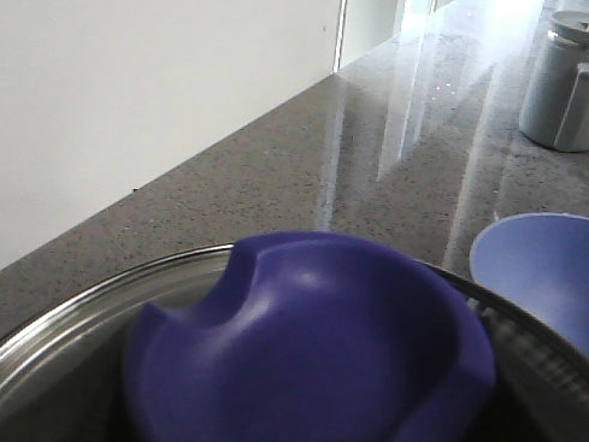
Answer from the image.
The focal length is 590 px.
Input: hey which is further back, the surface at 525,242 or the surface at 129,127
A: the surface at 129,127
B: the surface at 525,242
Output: A
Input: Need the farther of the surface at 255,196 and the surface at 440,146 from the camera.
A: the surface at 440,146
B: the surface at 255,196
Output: A
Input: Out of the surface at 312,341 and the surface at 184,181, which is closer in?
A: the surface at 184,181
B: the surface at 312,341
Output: B
